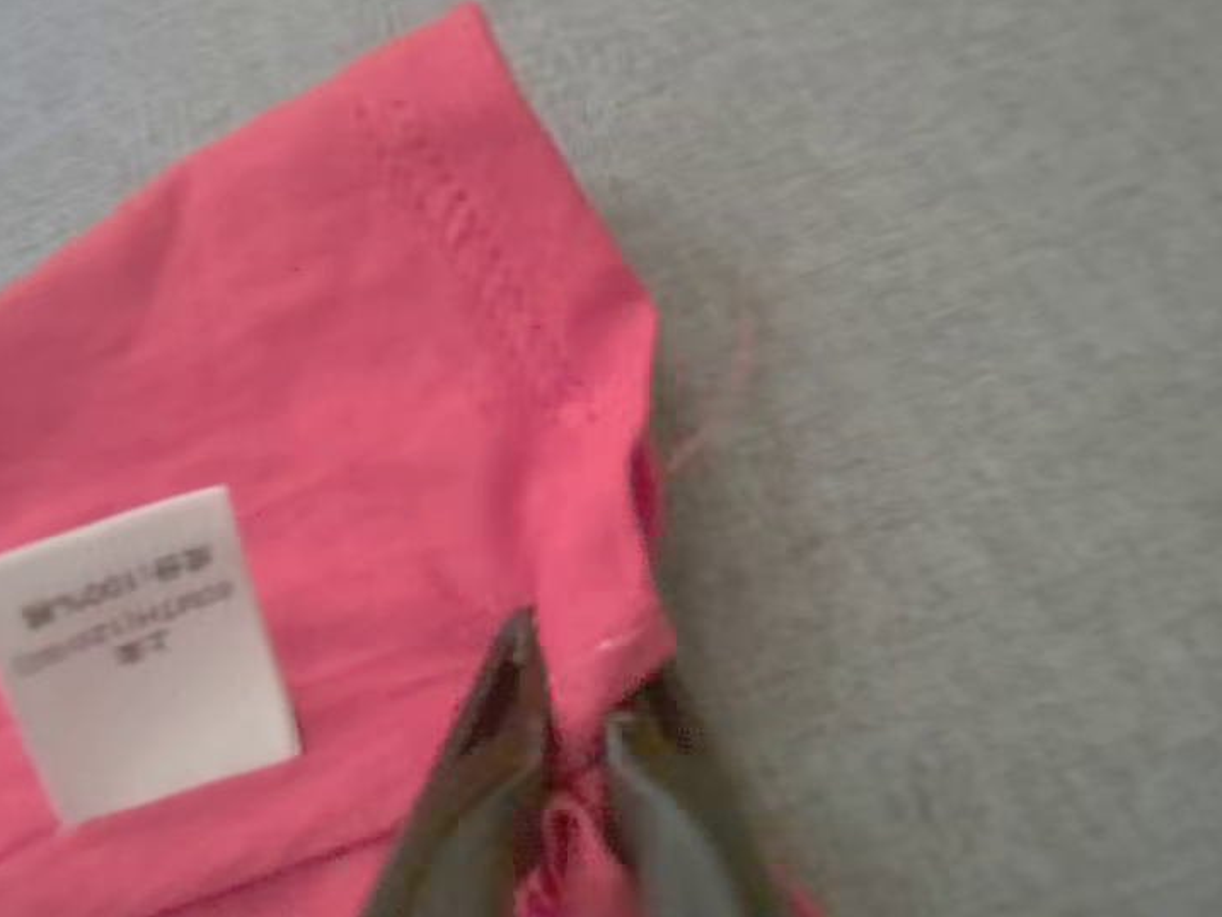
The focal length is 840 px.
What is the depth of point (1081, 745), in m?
0.092
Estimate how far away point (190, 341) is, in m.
0.110
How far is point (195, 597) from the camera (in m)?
0.092
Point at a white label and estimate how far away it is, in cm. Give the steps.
Location: (116, 621)
Edges: (6, 697), (262, 618)
Apparent span = √((262 − 6)² + (697 − 618)²) = 268 px
Actual span ≈ 2.9 cm
Distance from the camera = focal length × actual span ÷ apparent span = 840 × 2.9 ÷ 268 = 9.1 cm
